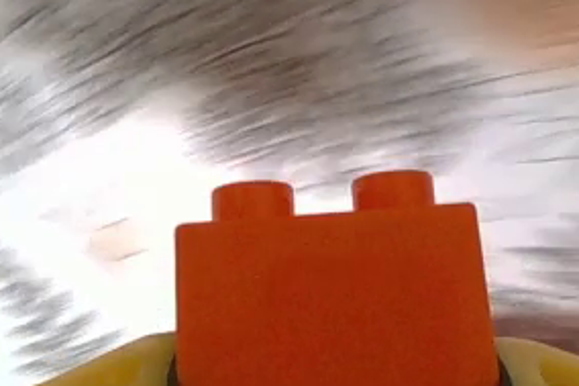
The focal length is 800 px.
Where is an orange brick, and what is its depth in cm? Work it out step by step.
Pixel: (335, 354)
Opposite edges: (178, 359), (491, 335)
Span in the image = √((491 - 178)² + (359 - 335)²) = 314 px
Physical span ≈ 3.3 cm
Depth = focal length · physical span / span in the image = 800 · 3.3 / 314 = 8.4 cm
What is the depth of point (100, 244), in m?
0.140
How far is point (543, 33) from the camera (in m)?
0.139
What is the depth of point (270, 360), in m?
0.082
